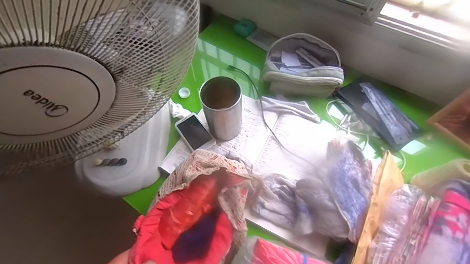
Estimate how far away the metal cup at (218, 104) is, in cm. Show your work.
Edge pixels: (215, 76), (231, 139)
True size across the view ≈ 15.3 cm
Apparent size = √((231 - 215)² + (139 - 76)²) = 65 px
Focal length ≈ 210 px
Depth = focal length · true size / apparent size = 210 · 15.3 / 65 = 49.4 cm
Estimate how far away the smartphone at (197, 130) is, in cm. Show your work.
Edge pixels: (183, 117), (206, 149)
True size across the view ≈ 10.1 cm
Apparent size = √((206 - 183)² + (149 - 117)²) = 39 px
Depth = focal length · true size / apparent size = 210 · 10.1 / 39 = 54.4 cm
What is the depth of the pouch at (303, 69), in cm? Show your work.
Edge pixels: (262, 74), (344, 74)
True size across the view ≈ 23.3 cm
Apparent size = 344 - 262 = 82 px
Depth = focal length · true size / apparent size = 210 · 23.3 / 82 = 59.7 cm
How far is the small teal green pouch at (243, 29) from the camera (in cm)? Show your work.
Edge pixels: (236, 22), (252, 32)
True size across the view ≈ 6.5 cm
Apparent size = √((252 - 236)² + (32 - 22)²) = 19 px
Depth = focal length · true size / apparent size = 210 · 6.5 / 19 = 71.8 cm
